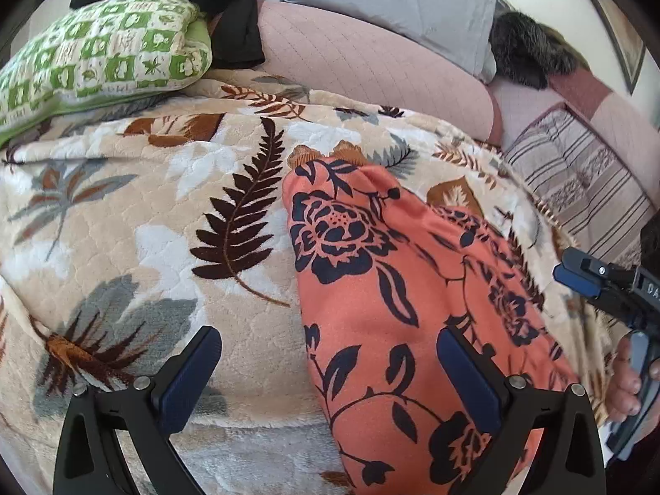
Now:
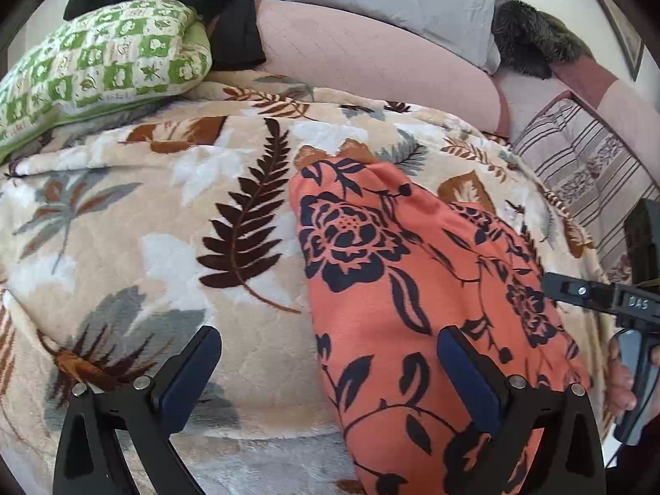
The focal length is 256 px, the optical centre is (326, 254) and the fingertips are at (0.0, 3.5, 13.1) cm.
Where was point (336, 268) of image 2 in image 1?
[326, 261]
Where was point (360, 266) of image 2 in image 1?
[349, 259]
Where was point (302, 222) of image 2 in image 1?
[294, 217]
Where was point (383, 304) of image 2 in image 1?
[371, 295]
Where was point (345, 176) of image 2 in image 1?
[337, 176]
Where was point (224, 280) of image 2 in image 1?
[216, 271]
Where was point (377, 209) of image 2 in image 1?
[366, 208]
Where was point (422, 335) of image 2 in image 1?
[409, 327]
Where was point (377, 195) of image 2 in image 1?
[366, 196]
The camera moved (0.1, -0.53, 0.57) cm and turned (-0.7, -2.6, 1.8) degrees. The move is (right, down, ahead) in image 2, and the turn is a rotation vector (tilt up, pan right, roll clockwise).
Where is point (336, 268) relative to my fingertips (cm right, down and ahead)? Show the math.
Match in image 1: (326, 261)
Lens distortion: small
Without the rotation = (326, 261) rotated by (0.7, 2.6, -1.8) degrees = (338, 258)
Parallax in y = 258 - 268 = -10 px
Pixels from centre = 258 - 254 = 4 px
Depth = (focal length * move down - pixels from centre * move ahead) / parallax = (256 * (-0.53) - 4 * 0.57) / (-10) = (-135.68 - 2.28) / (-10) = -137.96 / (-10) = 13.8 cm
Right of the camera = (x - centre x) * depth / focal length = (336 - 326) * 13.8 / 256 = 0.5 cm
Down from the camera = (y - centre y) * depth / focal length = (268 - 254) * 13.8 / 256 = 0.8 cm
From the fingertips = (right, down, depth) - fingertips = (0.5, 0.8, 13.8) - (0.0, 3.5, 13.1) = (0.5, -2.7, 0.7) cm
Is that point where the fingertips would close? no
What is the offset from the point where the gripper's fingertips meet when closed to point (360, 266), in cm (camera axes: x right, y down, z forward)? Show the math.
Match in image 1: (349, 259)
Lens distortion: small
Without the rotation = (349, 259) rotated by (0.7, 2.6, -1.8) degrees = (361, 255)
Parallax in y = 255 - 266 = -11 px
Pixels from centre = 255 - 254 = 1 px
Depth = (focal length * move down - pixels from centre * move ahead) / parallax = (256 * (-0.53) - 1 * 0.57) / (-11) = (-135.68 - 0.57) / (-11) = -136.25 / (-11) = 12.4 cm
Right of the camera = (x - centre x) * depth / focal length = (360 - 326) * 12.4 / 256 = 1.6 cm
Down from the camera = (y - centre y) * depth / focal length = (266 - 254) * 12.4 / 256 = 0.6 cm
From the fingertips = (right, down, depth) - fingertips = (1.6, 0.6, 12.4) - (0.0, 3.5, 13.1) = (1.6, -2.9, -0.7) cm
Is that point where the fingertips would close? no
